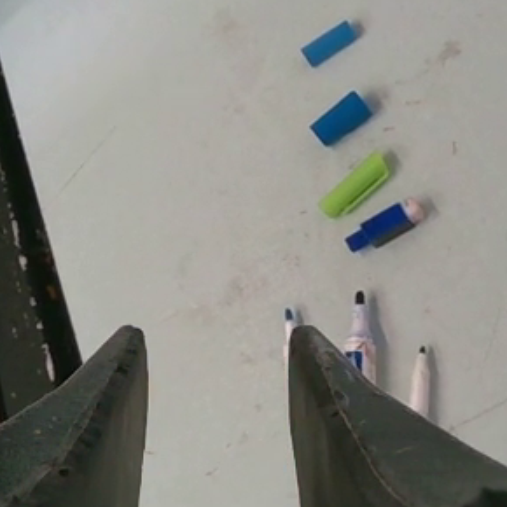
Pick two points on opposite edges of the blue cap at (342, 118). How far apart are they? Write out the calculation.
Physical size ≈ 3.1 cm
Endpoints: (317, 137), (365, 101)
Size in the image = √((365 - 317)² + (137 - 101)²) = 60 px
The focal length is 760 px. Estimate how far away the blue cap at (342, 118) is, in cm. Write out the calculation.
Distance = focal length · physical size / size in the image = 760 · 3.1 / 60 = 39.3 cm
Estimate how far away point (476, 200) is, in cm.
36.7
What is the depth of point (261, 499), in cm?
37.3
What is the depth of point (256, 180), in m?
0.429
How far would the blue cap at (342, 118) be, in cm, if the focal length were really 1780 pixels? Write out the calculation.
Distance = focal length · physical size / size in the image = 1780 · 3.1 / 60 = 92.0 cm
